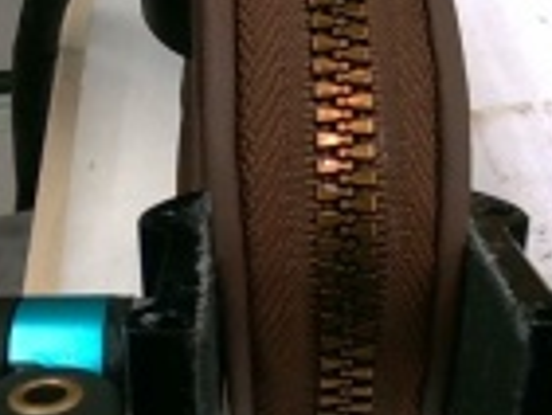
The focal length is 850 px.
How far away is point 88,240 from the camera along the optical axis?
0.872 ft

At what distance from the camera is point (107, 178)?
28.9 centimetres

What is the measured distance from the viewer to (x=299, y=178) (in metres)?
0.093

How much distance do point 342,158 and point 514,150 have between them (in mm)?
205

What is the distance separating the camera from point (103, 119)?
12.47 inches

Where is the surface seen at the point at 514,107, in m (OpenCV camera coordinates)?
(0.083, -0.034, 0.304)

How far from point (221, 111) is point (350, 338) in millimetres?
29

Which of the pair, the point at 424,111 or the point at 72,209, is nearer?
the point at 424,111

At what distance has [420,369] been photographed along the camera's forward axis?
0.099m

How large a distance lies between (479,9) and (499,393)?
293mm

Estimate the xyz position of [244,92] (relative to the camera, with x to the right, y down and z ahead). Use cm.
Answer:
(-0.3, -1.2, 9.5)

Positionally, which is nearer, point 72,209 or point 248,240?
point 248,240

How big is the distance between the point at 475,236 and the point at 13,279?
311mm

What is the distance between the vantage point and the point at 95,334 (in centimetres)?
8.8

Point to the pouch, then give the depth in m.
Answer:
(319, 135), 0.093 m

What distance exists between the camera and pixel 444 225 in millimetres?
96

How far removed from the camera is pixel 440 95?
0.315 ft

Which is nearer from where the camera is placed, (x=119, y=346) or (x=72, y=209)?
(x=119, y=346)
